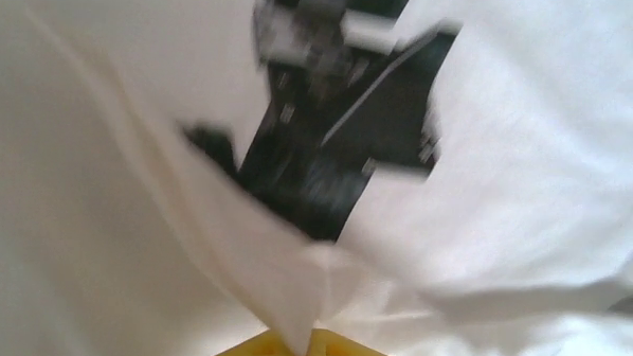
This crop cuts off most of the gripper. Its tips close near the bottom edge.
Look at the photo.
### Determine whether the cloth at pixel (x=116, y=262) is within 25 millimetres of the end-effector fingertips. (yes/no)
No

